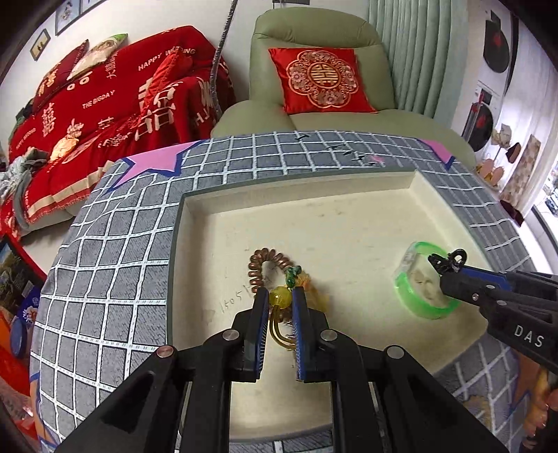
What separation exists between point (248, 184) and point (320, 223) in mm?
80

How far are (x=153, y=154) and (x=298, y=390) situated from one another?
0.420 meters

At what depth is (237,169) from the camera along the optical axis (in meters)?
0.270

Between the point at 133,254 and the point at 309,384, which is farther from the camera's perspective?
the point at 133,254

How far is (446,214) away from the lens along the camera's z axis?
0.634 feet

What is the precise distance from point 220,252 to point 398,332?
0.163 m

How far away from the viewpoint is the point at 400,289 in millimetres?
154

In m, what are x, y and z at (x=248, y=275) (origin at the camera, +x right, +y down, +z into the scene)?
(-0.026, 0.030, 0.171)

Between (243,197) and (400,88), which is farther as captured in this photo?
(400,88)

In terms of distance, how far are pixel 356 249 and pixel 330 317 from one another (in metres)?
0.070

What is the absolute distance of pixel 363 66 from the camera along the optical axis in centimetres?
74.1

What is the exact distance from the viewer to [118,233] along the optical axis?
202 millimetres

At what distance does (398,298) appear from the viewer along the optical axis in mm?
155

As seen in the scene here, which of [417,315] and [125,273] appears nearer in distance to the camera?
[417,315]

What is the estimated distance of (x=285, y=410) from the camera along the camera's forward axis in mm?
106

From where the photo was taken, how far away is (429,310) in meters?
0.132

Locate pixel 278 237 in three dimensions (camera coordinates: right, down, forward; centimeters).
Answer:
(-0.2, -0.1, 19.6)
